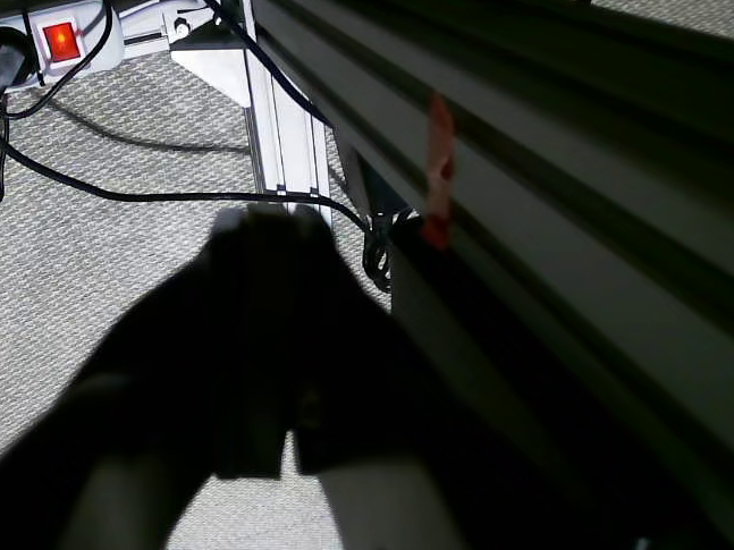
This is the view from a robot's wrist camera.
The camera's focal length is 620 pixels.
(1) What distance is the spot at pixel x=45, y=220 from the camera at?
Solution: 594mm
(2) How far into the scene is the lit red rocker switch at x=61, y=41, counting from the camera?
Solution: 444mm
(3) Depth to the spot at pixel x=188, y=166, please.
Solution: 622mm
